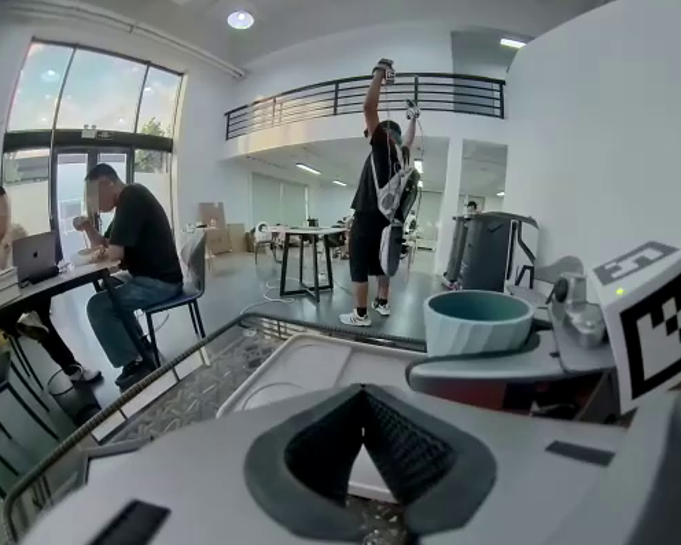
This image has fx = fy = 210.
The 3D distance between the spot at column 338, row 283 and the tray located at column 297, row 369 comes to 257 cm.
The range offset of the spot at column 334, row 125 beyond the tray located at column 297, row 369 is 312 cm.
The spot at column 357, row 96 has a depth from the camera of 324 cm.
